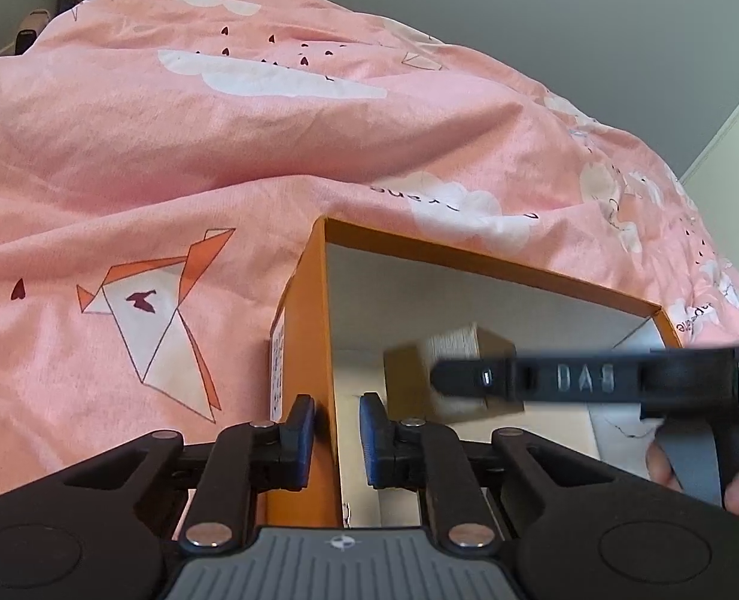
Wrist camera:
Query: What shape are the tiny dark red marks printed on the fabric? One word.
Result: Hearts
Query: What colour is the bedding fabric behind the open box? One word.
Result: Pink
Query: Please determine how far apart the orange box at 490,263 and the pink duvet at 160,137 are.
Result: about 23.7 cm
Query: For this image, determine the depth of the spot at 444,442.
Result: about 9.9 cm
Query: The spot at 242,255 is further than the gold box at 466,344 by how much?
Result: about 8.0 cm
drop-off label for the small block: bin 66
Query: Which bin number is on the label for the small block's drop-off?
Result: The label says bin 66.
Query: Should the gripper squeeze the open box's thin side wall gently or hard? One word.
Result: Gently
